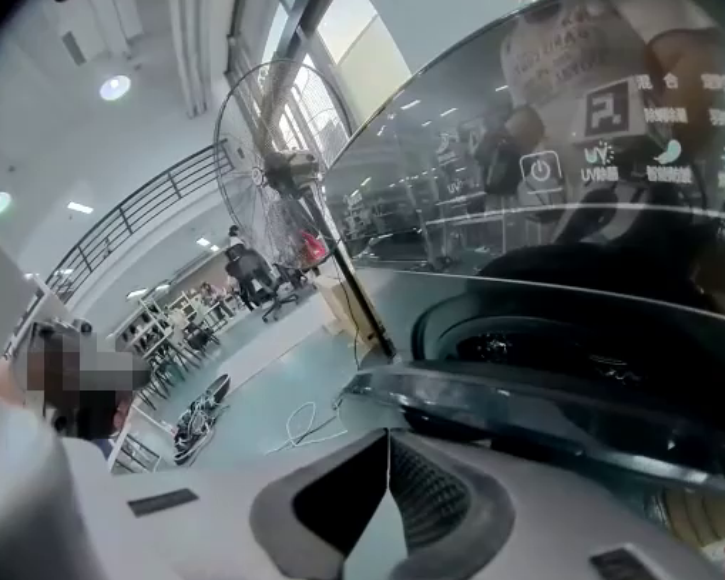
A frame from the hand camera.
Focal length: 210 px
**Question:** What depth does the camera see the spot at pixel [429, 355] at (metres)?
**Answer:** 0.29

**Question:** What depth does the camera see the spot at pixel [291, 372] at (metres)?
**Answer:** 1.55

**Question:** What depth does the camera see the spot at pixel [242, 408] at (metres)?
**Answer:** 1.41

**Question:** What depth does the camera see the spot at pixel [302, 451] at (metres)?
**Answer:** 0.86

**Question:** What depth does the camera see the spot at pixel [425, 261] at (metres)?
**Answer:** 0.18

**Question:** What depth does the camera see the spot at pixel [252, 401] at (metres)?
**Answer:** 1.44

